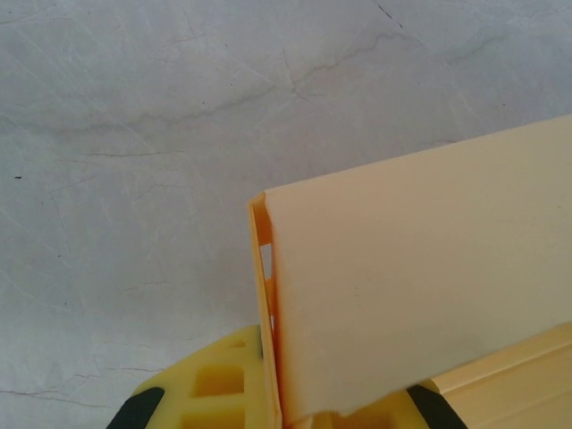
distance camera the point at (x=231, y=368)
6.9 centimeters

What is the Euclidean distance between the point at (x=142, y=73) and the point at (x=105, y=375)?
13.0 centimeters

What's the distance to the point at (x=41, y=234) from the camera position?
14.2 centimeters

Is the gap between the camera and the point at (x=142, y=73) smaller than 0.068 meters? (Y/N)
N

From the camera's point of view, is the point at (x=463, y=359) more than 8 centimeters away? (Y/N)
N

